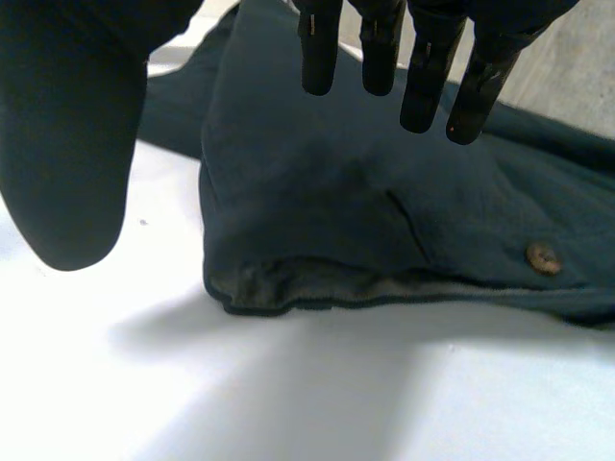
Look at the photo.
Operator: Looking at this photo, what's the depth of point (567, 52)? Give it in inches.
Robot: roughly 23.1 in
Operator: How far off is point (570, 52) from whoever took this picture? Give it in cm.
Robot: roughly 58.3 cm
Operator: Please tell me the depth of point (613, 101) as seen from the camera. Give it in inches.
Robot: roughly 22.4 in
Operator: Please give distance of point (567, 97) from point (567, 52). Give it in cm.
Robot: roughly 6.8 cm
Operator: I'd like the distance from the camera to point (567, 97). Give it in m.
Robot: roughly 0.603 m
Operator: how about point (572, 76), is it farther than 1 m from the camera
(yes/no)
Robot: no
